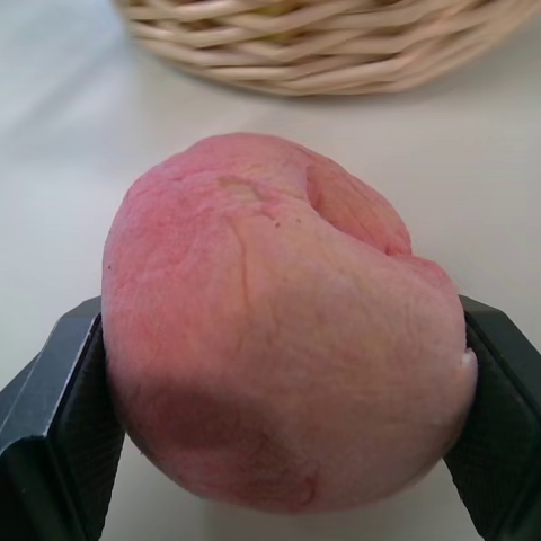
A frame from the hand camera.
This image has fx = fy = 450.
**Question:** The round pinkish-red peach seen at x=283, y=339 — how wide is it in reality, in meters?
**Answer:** Around 0.054 meters across.

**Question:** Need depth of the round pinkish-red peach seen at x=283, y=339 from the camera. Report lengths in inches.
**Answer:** 2.2 inches from the camera.

